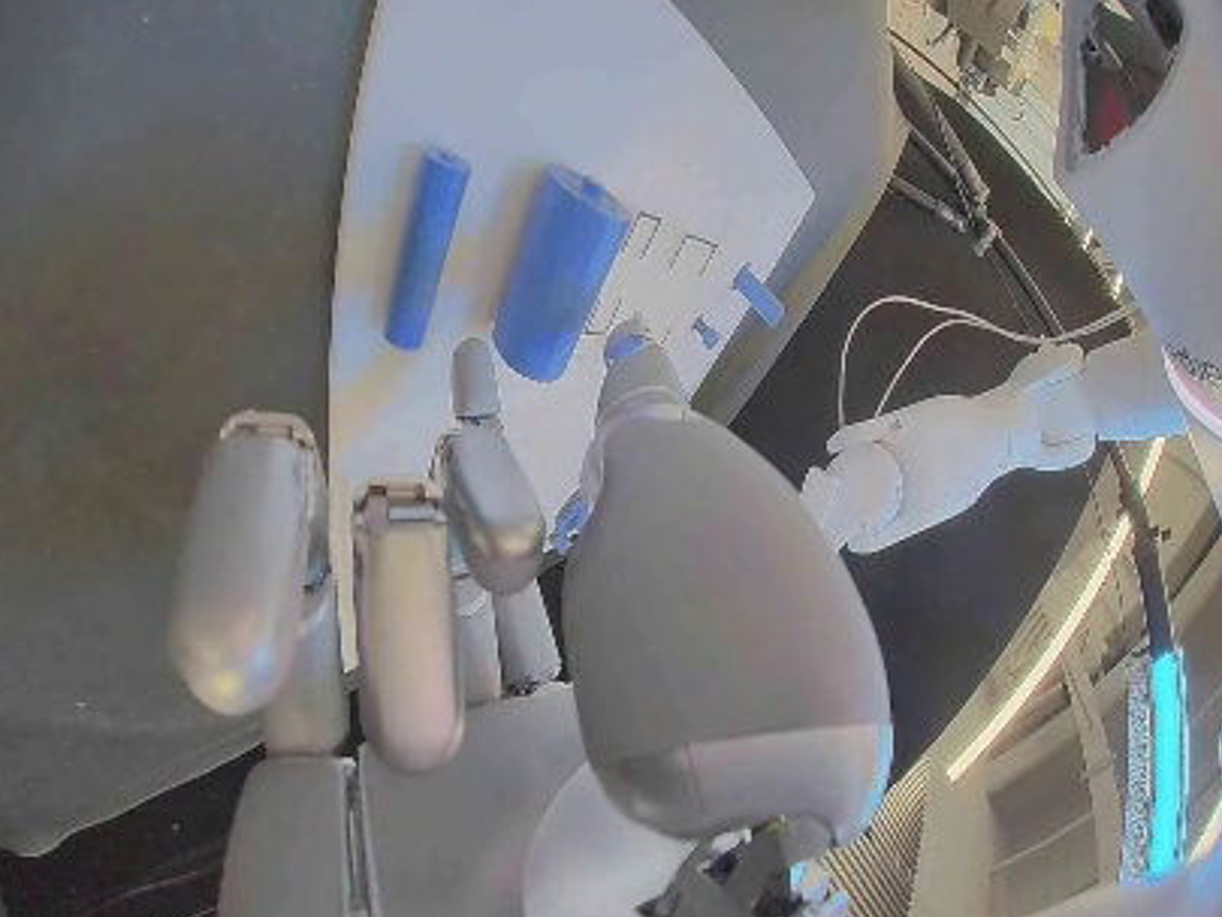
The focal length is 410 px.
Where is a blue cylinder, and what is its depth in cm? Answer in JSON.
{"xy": [574, 239], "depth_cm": 12.7}
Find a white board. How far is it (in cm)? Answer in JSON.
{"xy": [514, 37], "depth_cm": 9.2}
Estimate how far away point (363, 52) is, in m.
0.074
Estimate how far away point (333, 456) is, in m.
0.148
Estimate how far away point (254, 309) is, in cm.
9.5
